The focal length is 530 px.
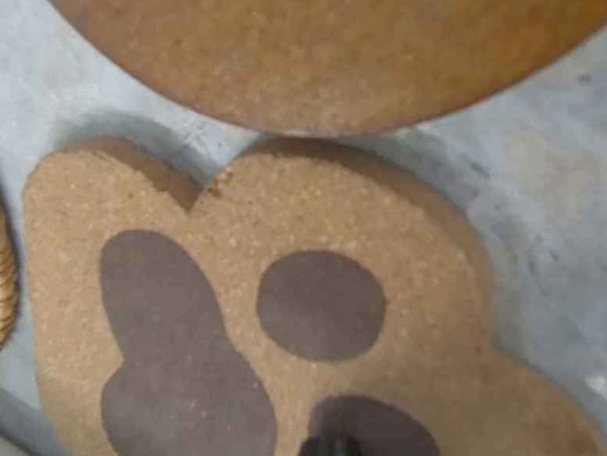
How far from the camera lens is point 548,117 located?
2.55 inches

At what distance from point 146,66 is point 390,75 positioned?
0.123 feet

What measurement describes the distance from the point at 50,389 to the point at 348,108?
0.11 m

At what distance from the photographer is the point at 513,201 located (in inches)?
2.82

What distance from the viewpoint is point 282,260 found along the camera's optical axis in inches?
3.41

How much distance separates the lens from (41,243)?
0.11 meters

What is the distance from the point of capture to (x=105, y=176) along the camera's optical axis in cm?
9.6

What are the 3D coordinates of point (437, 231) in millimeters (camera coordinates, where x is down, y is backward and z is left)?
(0, -72, -19)

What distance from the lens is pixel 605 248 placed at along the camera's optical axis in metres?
0.07

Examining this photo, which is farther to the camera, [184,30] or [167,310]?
[167,310]

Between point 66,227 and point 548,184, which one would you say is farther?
point 66,227

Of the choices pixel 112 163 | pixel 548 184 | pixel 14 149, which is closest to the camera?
pixel 548 184

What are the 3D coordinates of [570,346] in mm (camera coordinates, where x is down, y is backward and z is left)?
(16, -78, -39)

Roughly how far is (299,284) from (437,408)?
29 mm

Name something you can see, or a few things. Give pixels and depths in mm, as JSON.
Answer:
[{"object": "paw coaster", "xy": [237, 317], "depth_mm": 97}]

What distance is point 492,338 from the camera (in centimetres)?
8.0

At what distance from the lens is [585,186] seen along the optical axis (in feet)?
0.22
